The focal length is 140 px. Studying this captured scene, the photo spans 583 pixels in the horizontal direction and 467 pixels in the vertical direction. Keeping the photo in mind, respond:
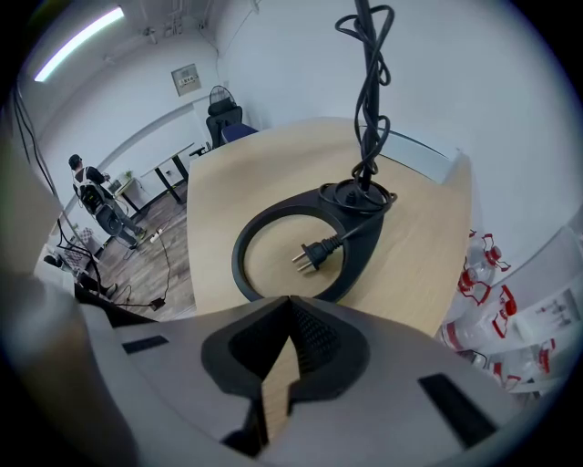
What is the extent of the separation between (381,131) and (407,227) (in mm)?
263

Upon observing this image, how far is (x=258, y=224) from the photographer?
18.2 cm

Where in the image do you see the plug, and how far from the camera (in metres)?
(314, 253), 0.131 metres

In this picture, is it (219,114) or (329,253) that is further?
(219,114)

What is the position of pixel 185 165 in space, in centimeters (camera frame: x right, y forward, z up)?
(-227.2, 233.6, 139.1)

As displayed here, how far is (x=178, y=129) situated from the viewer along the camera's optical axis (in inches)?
73.97

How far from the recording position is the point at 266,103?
1340 mm

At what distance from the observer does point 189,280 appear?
106.0 cm

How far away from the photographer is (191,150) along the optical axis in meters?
2.252

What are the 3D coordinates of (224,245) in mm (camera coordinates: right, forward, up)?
(-93, 179, -21)

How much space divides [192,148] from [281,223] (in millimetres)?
3355

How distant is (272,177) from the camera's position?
11.13 inches

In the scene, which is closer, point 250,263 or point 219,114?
point 250,263

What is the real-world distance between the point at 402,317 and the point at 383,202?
0.127 metres

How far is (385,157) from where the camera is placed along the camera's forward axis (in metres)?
0.282

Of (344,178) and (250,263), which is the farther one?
(344,178)

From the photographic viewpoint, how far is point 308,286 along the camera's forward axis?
126 mm

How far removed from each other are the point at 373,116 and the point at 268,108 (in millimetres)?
1955
